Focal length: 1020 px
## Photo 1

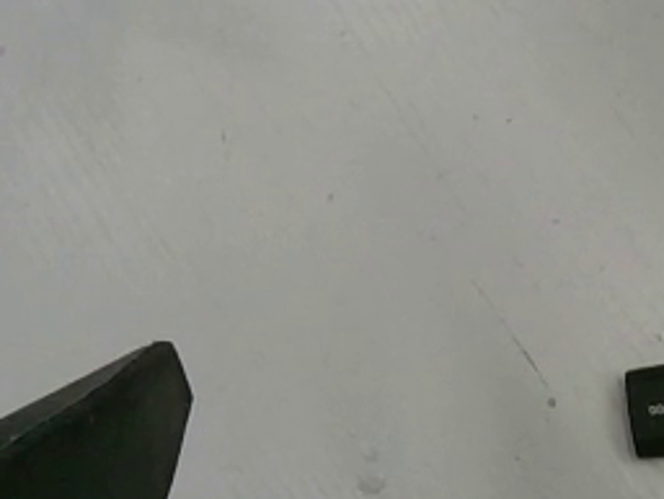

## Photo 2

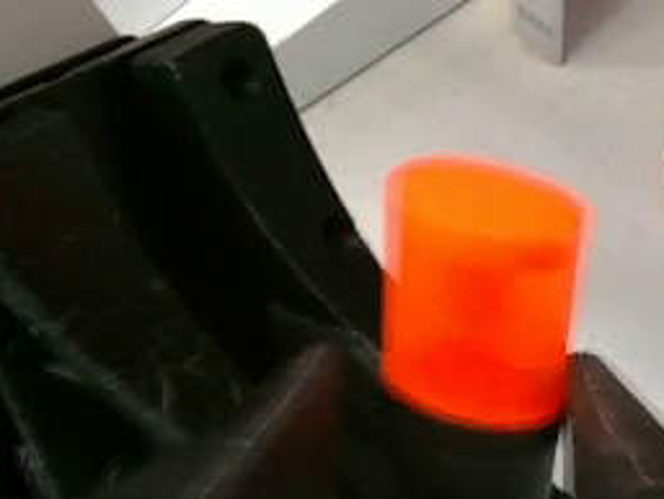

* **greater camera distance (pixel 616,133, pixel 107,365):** pixel 616,133
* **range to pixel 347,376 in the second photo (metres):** 0.17
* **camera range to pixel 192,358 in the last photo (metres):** 0.16
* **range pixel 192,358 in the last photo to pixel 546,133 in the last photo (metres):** 0.22
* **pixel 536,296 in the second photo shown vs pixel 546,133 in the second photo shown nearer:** pixel 536,296 in the second photo shown
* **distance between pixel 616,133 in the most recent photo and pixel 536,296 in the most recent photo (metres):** 0.21
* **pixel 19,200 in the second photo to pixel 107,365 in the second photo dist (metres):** 0.03
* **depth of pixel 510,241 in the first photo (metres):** 0.29
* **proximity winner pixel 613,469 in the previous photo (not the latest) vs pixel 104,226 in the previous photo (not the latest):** pixel 613,469 in the previous photo (not the latest)
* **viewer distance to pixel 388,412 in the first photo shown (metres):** 0.29
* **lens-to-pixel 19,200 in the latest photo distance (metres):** 0.15
